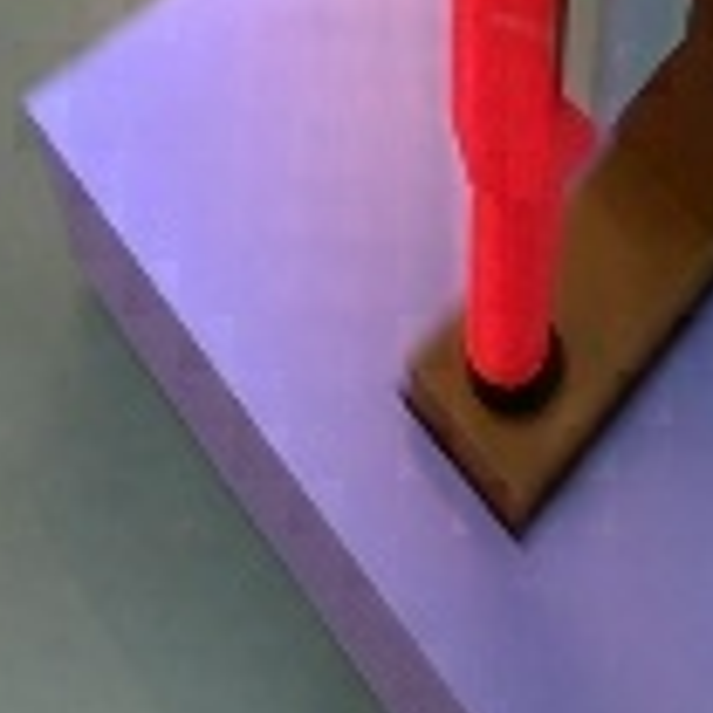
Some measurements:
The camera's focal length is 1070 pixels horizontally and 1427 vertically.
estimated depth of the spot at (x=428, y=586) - 19.8 cm
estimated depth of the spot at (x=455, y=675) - 19.1 cm
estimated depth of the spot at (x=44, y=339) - 28.5 cm
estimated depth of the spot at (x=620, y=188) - 21.8 cm
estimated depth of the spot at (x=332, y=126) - 24.0 cm
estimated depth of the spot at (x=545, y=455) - 19.5 cm
